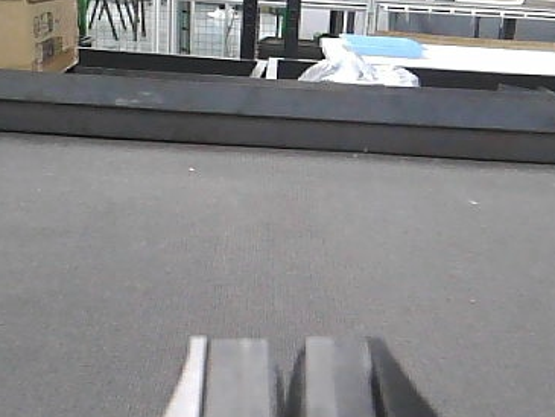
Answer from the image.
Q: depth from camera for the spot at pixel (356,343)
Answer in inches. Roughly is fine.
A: 4
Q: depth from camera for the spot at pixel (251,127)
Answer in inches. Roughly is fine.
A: 36
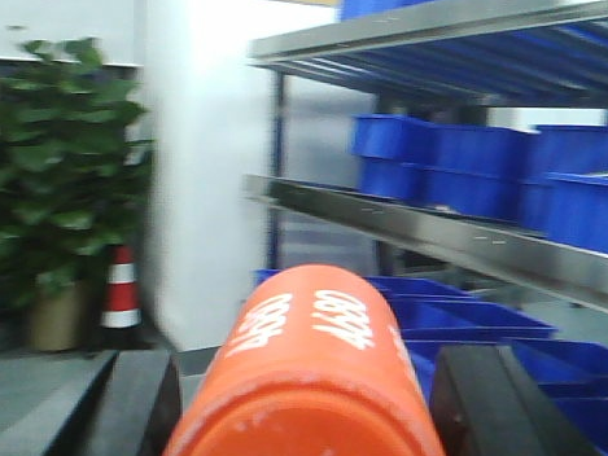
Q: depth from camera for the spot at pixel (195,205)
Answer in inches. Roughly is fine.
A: 122
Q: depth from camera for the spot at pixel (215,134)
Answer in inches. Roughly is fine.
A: 120
